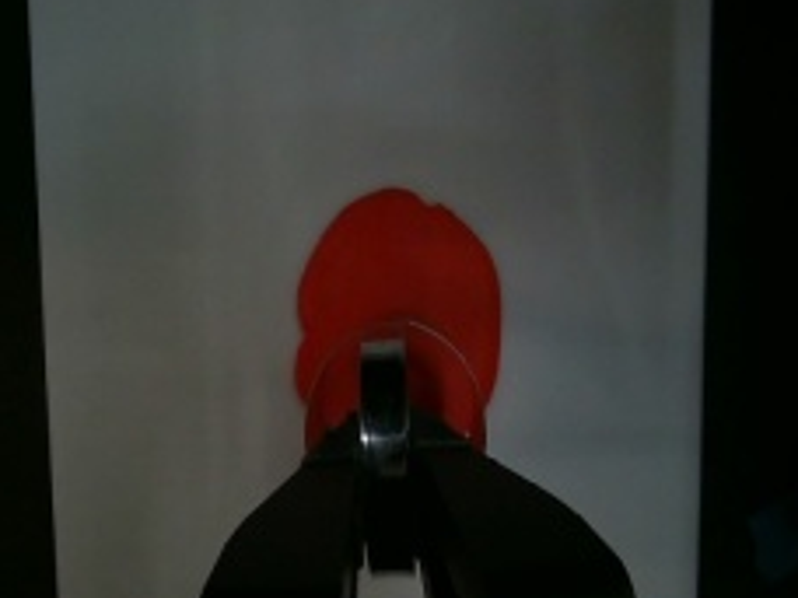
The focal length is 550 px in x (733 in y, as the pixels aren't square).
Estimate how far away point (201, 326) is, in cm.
22.8
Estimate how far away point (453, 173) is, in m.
0.222
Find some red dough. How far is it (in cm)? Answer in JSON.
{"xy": [393, 264], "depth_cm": 22.3}
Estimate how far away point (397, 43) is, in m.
0.219
